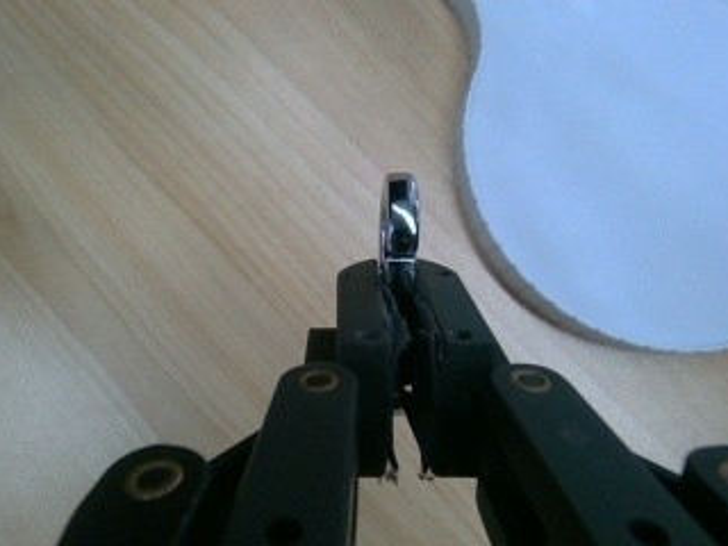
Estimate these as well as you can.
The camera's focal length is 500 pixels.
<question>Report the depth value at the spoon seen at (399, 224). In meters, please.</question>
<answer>about 0.099 meters</answer>
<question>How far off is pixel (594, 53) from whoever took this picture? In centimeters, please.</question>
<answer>about 21.7 centimeters</answer>
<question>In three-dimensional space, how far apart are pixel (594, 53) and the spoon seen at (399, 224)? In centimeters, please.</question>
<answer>about 17.4 centimeters</answer>
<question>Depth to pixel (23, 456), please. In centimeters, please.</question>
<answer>about 19.0 centimeters</answer>
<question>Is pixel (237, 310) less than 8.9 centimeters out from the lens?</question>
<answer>no</answer>
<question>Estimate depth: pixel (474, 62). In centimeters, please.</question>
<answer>about 21.7 centimeters</answer>
